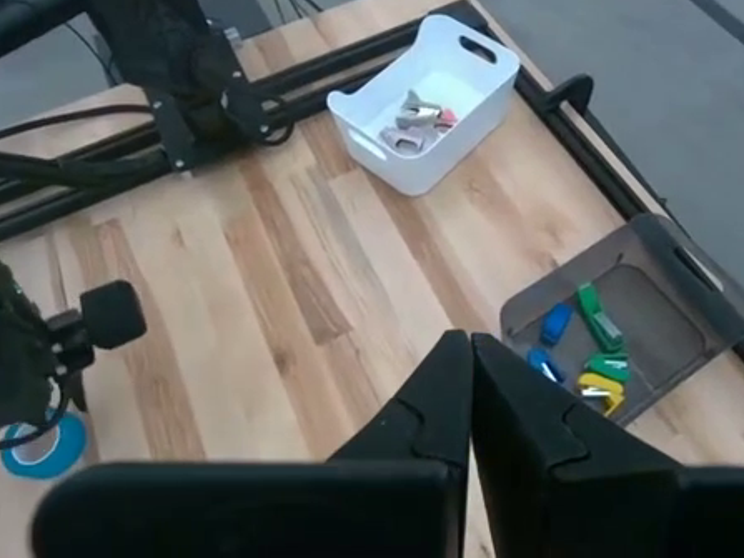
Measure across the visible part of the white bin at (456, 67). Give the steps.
Actual size ≈ 14.6 cm
Opposite edges: (393, 63), (474, 147)
Size in pixels = √((474 - 393)² + (147 - 63)²) = 117 px
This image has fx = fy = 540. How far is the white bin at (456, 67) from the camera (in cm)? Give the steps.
Depth = focal length × actual size / size in pixels = 540 × 14.6 / 117 = 67.4 cm
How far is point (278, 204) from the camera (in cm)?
62.8
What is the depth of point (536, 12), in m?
2.053
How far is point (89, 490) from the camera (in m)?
0.035
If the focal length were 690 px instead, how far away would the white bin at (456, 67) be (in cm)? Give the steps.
Depth = focal length × actual size / size in pixels = 690 × 14.6 / 117 = 86.1 cm
